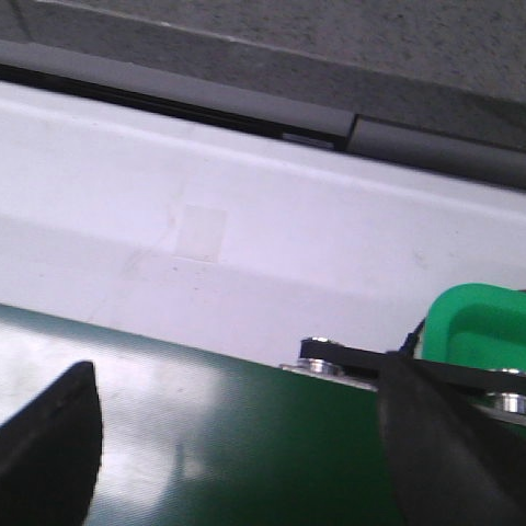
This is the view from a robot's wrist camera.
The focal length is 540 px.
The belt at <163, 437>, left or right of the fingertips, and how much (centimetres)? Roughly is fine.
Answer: Left 4 centimetres.
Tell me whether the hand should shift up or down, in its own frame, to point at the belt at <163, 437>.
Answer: Down.
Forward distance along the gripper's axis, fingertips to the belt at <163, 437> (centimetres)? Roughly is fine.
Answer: 11 centimetres.
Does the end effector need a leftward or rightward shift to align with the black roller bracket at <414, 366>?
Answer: Right.
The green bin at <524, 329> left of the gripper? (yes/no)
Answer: No.
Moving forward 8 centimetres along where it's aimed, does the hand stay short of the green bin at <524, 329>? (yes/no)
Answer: Yes.
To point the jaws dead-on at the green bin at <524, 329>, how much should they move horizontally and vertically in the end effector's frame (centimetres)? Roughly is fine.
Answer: Right 17 centimetres, down 9 centimetres.
